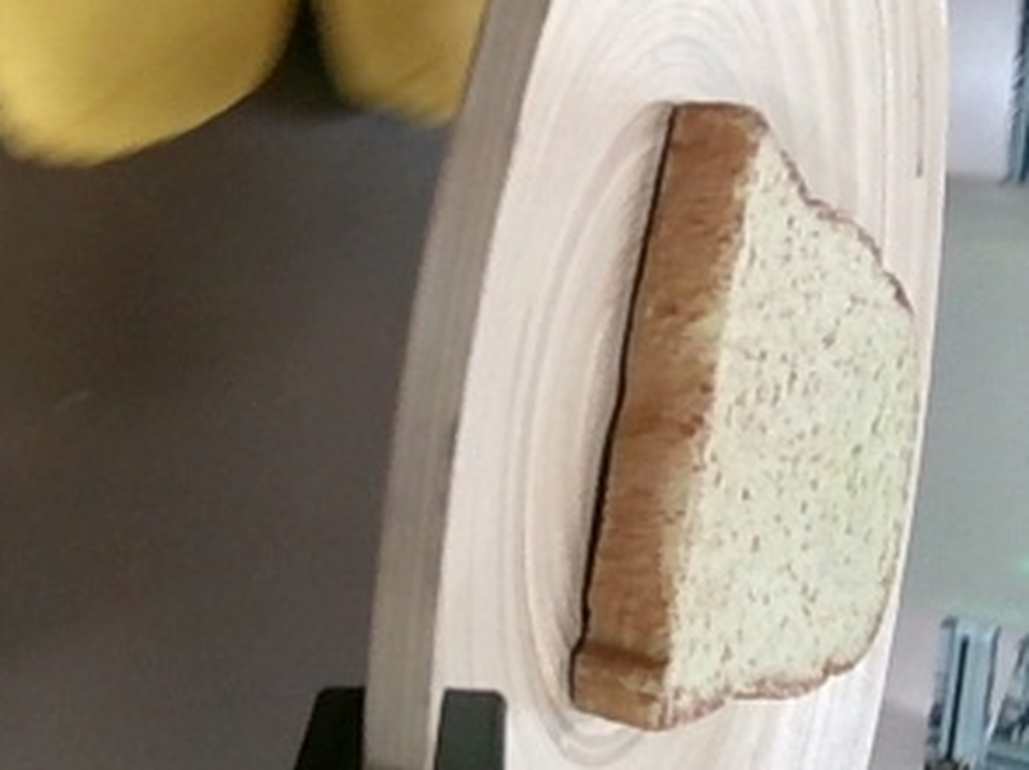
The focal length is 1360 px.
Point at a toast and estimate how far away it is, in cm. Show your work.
Pixel: (778, 432)
Opposite edges: (718, 707), (807, 190)
Size in pixels = sqrt((807 - 718)^2 + (707 - 190)^2) = 525 px
Real size ≈ 10.7 cm
Depth = focal length * real size / size in pixels = 1360 * 10.7 / 525 = 27.7 cm
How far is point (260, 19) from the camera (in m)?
0.246
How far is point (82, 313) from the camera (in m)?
0.238
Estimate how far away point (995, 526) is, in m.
0.719
